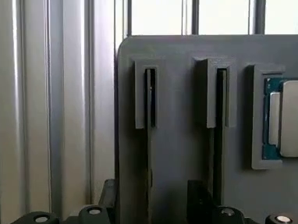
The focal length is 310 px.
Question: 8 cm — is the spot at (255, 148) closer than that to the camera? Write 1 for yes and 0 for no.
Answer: 0

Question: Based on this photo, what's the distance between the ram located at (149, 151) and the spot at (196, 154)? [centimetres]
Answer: Approximately 3.9 cm

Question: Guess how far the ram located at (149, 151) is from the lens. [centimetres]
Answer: Approximately 15.6 cm

